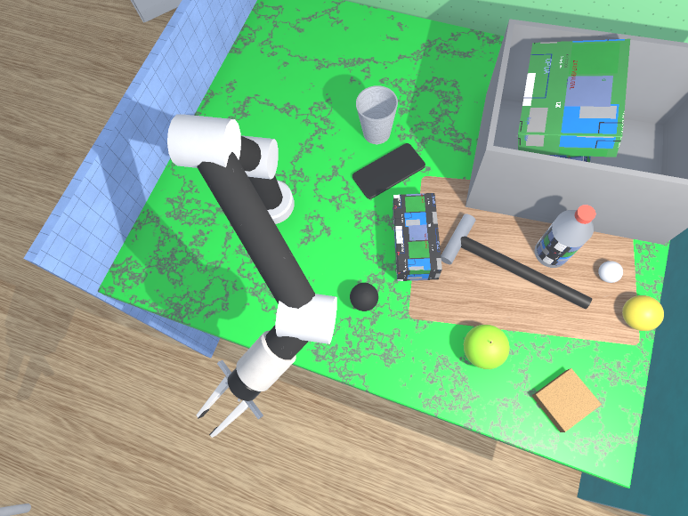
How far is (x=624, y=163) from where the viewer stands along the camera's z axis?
1084 millimetres

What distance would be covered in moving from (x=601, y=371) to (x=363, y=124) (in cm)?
67.9

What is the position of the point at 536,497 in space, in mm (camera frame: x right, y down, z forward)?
(602, 751, 1574)

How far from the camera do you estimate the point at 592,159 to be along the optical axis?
1.092 m

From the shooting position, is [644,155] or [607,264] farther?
[644,155]

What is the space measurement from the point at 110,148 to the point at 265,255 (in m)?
0.468

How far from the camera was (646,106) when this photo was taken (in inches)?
42.24

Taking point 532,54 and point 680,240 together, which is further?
point 680,240

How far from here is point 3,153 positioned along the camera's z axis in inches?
85.39

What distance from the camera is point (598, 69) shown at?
890mm

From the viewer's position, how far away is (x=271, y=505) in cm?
161.2

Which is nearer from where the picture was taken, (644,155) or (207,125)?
(207,125)

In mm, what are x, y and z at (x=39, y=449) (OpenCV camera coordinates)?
(-1045, 658, 1719)

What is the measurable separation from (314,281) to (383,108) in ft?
1.370

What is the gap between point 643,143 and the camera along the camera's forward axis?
1098mm

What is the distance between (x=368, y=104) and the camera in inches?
43.55

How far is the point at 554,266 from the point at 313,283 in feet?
1.598

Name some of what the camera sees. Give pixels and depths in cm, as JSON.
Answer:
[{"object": "phone", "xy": [388, 171], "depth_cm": 110.8}, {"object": "cup", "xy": [376, 108], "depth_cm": 112.5}, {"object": "ball", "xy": [643, 313], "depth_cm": 90.9}]
